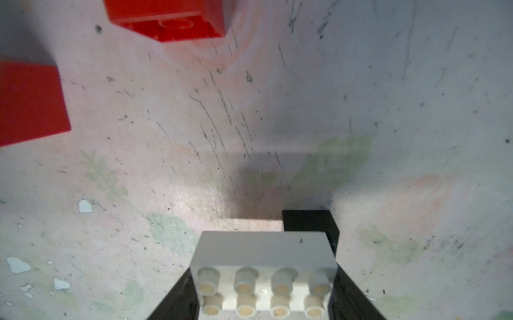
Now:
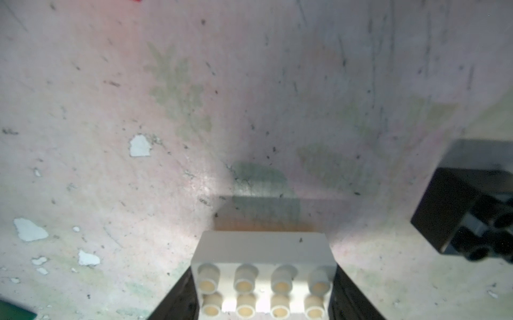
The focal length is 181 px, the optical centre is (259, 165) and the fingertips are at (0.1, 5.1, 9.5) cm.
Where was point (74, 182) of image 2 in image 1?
[45, 230]
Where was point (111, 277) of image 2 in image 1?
[80, 297]
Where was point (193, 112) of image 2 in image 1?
[114, 185]
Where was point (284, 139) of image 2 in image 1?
[175, 197]
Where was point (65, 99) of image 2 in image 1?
[34, 181]
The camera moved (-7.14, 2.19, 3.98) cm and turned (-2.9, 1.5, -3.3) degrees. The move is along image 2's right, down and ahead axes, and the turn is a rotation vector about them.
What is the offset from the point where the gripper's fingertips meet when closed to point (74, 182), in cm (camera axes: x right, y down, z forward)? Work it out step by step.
Same point in image 1: (45, 230)
Lens distortion: small
With the camera's turn undone = (45, 230) rotated by (2.9, -1.5, 3.3) degrees = (33, 209)
Shift in x = 33 - 74 = -41 px
Pixels from centre = 33 - 259 = -226 px
Depth = (focal length * move right - pixels from centre * move ahead) / shift = (181 * (-7.14) - (-226) * 3.98) / (-41) = (-1292.34 - (-899.48)) / (-41) = -392.86 / (-41) = 9.6 cm
Right of the camera = (x - centre x) * depth / focal length = (74 - 259) * 9.6 / 181 = -9.8 cm
Down from the camera = (y - centre y) * depth / focal length = (182 - 165) * 9.6 / 181 = 0.9 cm
Offset = (right, down, depth) - fingertips = (-9.8, 0.9, 9.6) - (0.1, 5.1, 9.5) = (-9.9, -4.2, 0.1) cm
Between the fingers? no
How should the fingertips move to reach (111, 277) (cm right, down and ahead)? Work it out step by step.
Same point in image 1: (80, 297)
Lens distortion: small
With the camera's turn undone = (80, 297) rotated by (2.9, -1.5, 3.3) degrees = (70, 276)
Shift in x = 70 - 111 = -41 px
Pixels from centre = 70 - 259 = -189 px
Depth = (focal length * move right - pixels from centre * move ahead) / shift = (181 * (-7.14) - (-189) * 3.98) / (-41) = (-1292.34 - (-752.22)) / (-41) = -540.12 / (-41) = 13.2 cm
Right of the camera ≈ -10.9 cm
Down from the camera ≈ 7.7 cm
Offset = (right, down, depth) - fingertips = (-10.9, 7.7, 13.2) - (0.1, 5.1, 9.5) = (-11.0, 2.6, 3.7) cm
Between the fingers? no
